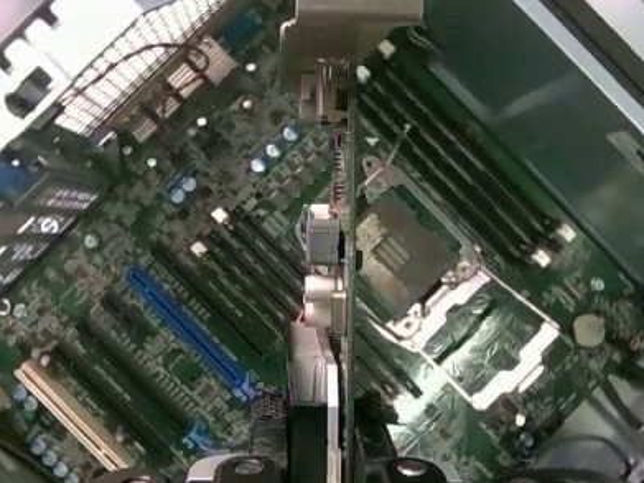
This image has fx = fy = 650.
depth to the spot at pixel [289, 281]:
38.0 centimeters
depth at the spot at pixel [582, 50]:
23.9 centimeters
est. distance the spot at pixel [198, 112] to the spot at pixel [303, 213]:
8.5 centimeters
lens-to-spot at pixel [432, 350] distance:
38.3 centimeters
the spot at pixel [198, 112] depth (from camera):
37.4 centimeters
the spot at pixel [630, 450]/the spot at pixel [142, 126] closer to camera:
The spot at pixel [142, 126]
the spot at pixel [303, 213] camera depth:
37.9 centimeters
